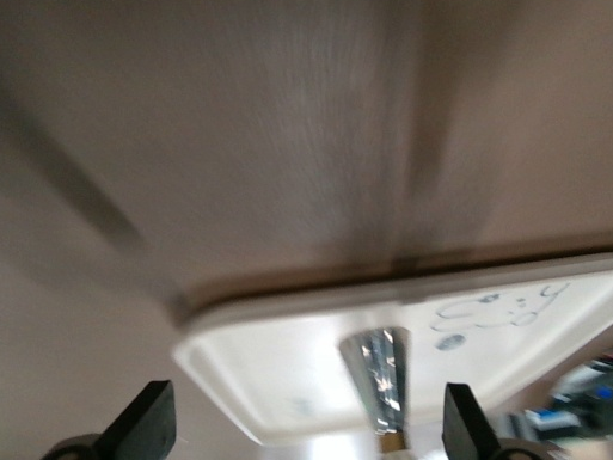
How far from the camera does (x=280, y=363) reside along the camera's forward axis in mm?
265

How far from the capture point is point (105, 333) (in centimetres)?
20.8

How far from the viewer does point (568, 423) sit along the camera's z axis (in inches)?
20.45

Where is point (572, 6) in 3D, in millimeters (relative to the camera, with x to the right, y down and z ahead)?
(58, -48, 96)

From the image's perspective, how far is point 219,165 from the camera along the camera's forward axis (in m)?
0.126

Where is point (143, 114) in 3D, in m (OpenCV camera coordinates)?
(-0.037, -0.027, 0.109)

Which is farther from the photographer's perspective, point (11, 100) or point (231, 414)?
point (231, 414)

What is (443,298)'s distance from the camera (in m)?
0.197

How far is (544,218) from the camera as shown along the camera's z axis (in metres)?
0.170

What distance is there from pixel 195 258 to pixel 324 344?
0.109m

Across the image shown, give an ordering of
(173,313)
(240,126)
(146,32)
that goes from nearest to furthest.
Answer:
(146,32) < (240,126) < (173,313)

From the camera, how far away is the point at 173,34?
0.093 meters

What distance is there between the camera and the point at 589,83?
115mm

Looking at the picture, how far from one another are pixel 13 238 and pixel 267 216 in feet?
0.245

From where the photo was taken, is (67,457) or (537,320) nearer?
(67,457)

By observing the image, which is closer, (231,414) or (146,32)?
(146,32)

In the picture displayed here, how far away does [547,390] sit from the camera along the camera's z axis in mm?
444

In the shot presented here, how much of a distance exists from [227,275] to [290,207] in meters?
0.047

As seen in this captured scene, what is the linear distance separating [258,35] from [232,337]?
155mm

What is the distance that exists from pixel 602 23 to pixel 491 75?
26 millimetres

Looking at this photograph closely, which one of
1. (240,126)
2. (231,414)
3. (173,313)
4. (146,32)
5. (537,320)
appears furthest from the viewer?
(231,414)

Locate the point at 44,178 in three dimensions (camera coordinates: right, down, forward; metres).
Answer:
(-0.067, -0.013, 0.123)
